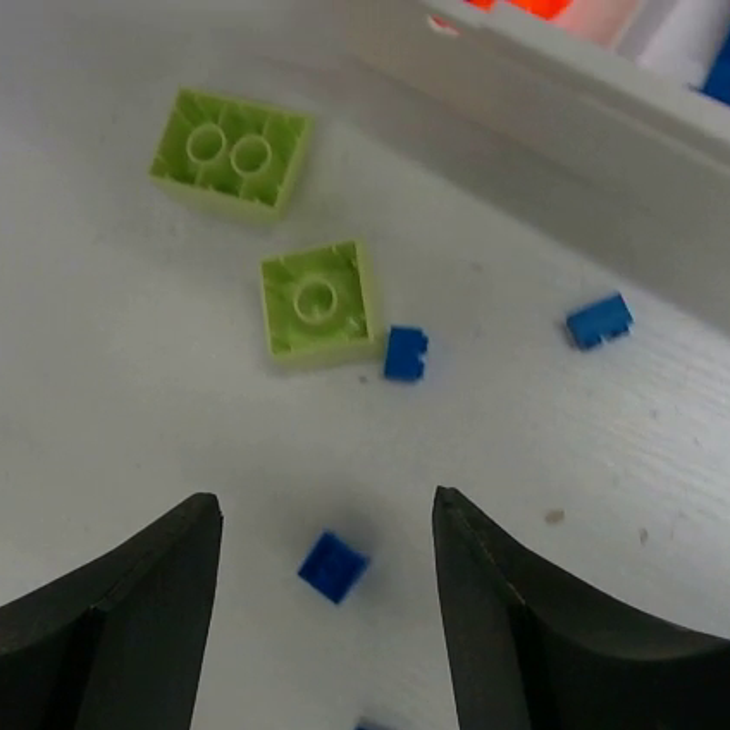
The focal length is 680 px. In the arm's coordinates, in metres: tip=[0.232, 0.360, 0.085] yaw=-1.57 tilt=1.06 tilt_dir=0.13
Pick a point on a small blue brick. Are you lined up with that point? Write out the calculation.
Small blue brick: at (333, 567)
Going straight down, the gripper lands at: (380, 513)
Gap right in the image ≈ -0.014 m
Gap up in the image ≈ -0.016 m
Image right, in the arm's axes = (cos(yaw), sin(yaw)) = (cos(-1.57), sin(-1.57)) = (0.001, -1.000)
Image up, in the arm's axes = (-sin(yaw), cos(yaw)) = (1.000, 0.001)
Move = gap right × image right + gap up × image up = -0.014 × (0.001, -1.000) + (-0.016) × (1.000, 0.001) = (-0.016, 0.014) m
New position = tip + move = (0.232, 0.360) + (-0.016, 0.014) = (0.216, 0.374) m
Distance to move = √((-0.016)² + 0.014²) = 0.021 m
Lined up (within 0.02 m)? 0.021 ≥ 0.02, so no
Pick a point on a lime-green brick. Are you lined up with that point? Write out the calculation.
Lime-green brick: at (229, 155)
Going straight down, the gripper lands at: (380, 513)
Gap right in the image ≈ -0.042 m
Gap up in the image ≈ 0.111 m
Image right, in the arm's axes = (cos(yaw), sin(yaw)) = (cos(-1.57), sin(-1.57)) = (0.001, -1.000)
Image up, in the arm's axes = (-sin(yaw), cos(yaw)) = (1.000, 0.001)
Move = gap right × image right + gap up × image up = -0.042 × (0.001, -1.000) + 0.111 × (1.000, 0.001) = (0.111, 0.042) m
New position = tip + move = (0.232, 0.360) + (0.111, 0.042) = (0.343, 0.402) m
Distance to move = √(0.111² + 0.042²) = 0.119 m
Lined up (within 0.02 m)? 0.119 ≥ 0.02, so no
